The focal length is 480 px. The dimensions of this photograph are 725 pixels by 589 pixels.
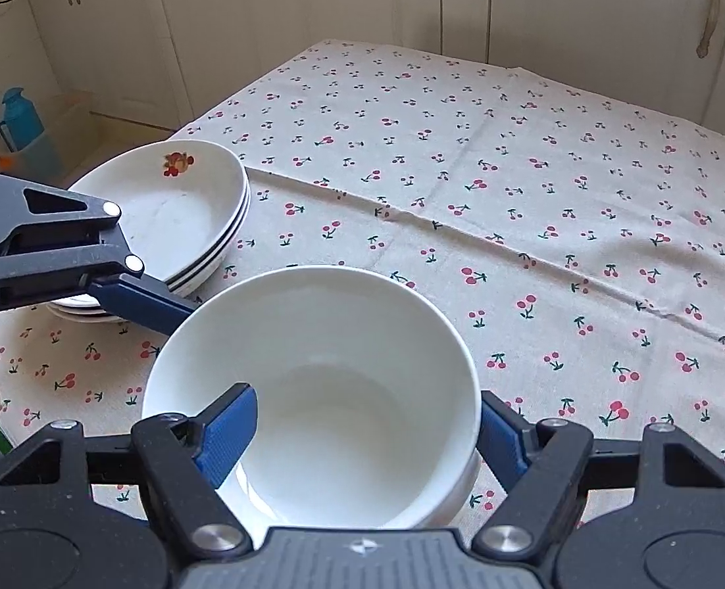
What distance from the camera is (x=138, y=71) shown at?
1241 mm

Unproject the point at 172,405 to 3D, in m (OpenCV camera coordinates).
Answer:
(-0.060, 0.035, 0.145)

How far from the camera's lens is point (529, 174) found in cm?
38.0

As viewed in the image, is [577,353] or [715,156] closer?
[577,353]

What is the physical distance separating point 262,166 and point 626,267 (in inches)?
12.19

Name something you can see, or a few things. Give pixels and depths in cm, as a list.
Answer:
- teal bottle [14,121]: 127.3 cm
- cherry-print cloth [511,199]: 36.1 cm

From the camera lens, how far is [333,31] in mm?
855

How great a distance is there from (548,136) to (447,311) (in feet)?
0.76

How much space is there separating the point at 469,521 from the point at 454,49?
0.77m

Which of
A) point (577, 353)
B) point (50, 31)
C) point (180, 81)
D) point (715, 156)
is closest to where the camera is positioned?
point (577, 353)

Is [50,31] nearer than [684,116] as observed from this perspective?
No

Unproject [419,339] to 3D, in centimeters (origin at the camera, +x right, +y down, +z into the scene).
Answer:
(1.8, 1.4, 15.5)

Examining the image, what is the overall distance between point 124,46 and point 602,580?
5.109ft

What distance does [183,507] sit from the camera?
63mm

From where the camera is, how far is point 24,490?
2.25 inches

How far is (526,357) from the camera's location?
0.878 feet

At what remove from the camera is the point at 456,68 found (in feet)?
1.69

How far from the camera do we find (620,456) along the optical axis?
0.08m
